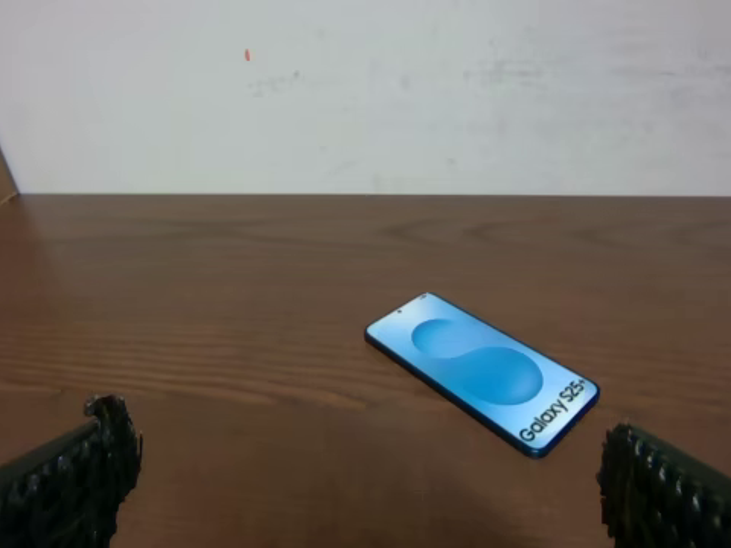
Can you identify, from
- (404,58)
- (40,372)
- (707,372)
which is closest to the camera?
(707,372)

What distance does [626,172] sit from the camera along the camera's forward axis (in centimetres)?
57.2

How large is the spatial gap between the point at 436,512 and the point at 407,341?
0.435ft

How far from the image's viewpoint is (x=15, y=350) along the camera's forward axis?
385 mm

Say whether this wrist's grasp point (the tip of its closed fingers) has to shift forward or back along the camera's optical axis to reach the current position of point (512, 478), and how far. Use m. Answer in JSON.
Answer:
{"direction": "forward", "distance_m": 0.179}

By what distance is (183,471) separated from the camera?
0.940ft

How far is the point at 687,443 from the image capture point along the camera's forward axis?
288mm

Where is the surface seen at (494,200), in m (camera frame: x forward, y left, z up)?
(0.592, -0.154, 0.088)

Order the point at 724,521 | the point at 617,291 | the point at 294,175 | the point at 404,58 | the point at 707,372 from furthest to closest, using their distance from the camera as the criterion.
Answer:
the point at 294,175
the point at 404,58
the point at 617,291
the point at 707,372
the point at 724,521

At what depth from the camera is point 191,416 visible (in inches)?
12.66

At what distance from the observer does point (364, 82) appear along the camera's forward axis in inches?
21.64

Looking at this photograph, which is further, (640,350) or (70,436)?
(640,350)

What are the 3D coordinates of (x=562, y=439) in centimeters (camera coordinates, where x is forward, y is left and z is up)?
(29.5, -11.9, -9.9)

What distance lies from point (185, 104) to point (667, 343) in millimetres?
549

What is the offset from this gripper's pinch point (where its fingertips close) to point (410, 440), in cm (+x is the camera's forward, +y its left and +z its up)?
(20.4, -2.7, -6.7)

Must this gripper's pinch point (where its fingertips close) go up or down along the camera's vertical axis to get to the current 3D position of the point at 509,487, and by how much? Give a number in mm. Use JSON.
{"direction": "down", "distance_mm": 83}

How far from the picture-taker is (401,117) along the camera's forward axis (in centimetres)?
56.6

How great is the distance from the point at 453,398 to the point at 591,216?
32.7cm

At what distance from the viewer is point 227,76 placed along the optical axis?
561 mm

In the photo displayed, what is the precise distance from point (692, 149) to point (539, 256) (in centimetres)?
24.7

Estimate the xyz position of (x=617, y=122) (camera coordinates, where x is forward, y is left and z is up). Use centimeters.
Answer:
(54.4, -28.0, 16.8)

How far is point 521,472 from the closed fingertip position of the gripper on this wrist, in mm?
216

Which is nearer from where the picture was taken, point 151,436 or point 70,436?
point 70,436

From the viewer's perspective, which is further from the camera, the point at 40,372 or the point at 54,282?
the point at 54,282

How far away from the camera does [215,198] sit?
0.629 metres

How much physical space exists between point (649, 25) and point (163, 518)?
595mm

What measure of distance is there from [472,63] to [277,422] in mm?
420
